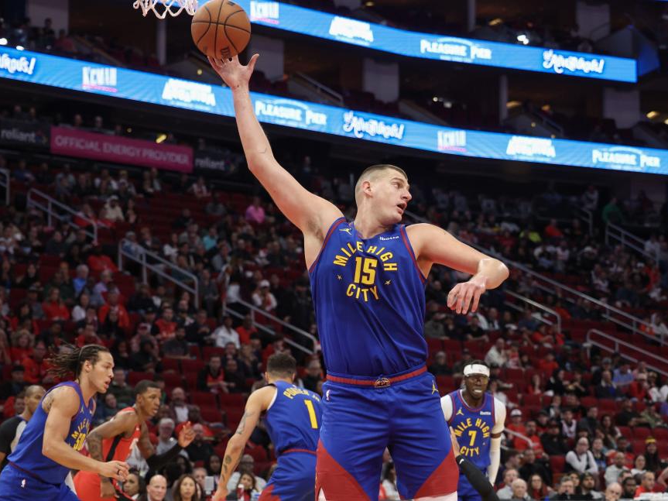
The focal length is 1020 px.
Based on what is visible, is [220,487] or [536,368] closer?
[220,487]

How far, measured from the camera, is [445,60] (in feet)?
100

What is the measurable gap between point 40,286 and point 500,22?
934 inches

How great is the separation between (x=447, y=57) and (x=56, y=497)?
2545 centimetres

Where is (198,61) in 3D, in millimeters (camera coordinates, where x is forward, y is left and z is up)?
(26634, 3523, 4913)

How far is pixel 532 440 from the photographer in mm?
16871

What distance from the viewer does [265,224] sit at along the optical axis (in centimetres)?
2347

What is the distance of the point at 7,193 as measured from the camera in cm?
1985

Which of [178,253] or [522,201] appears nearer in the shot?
[178,253]

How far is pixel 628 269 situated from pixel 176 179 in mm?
12524

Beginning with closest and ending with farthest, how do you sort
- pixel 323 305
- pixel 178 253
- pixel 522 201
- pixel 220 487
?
pixel 323 305 → pixel 220 487 → pixel 178 253 → pixel 522 201

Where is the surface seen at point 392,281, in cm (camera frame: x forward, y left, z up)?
(470, -27, -14)

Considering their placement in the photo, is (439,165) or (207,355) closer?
(207,355)

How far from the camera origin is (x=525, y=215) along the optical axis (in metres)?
30.9

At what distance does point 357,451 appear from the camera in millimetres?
4601

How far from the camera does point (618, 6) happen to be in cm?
3539

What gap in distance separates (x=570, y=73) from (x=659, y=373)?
11.9 metres

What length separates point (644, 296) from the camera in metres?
27.1

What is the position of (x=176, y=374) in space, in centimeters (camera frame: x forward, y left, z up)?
(1577, 243, -191)

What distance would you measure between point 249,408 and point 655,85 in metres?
28.9

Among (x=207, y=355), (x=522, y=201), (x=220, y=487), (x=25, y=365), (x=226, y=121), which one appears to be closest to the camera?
(x=220, y=487)

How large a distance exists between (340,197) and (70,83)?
8.00 metres

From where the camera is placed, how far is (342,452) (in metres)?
4.61
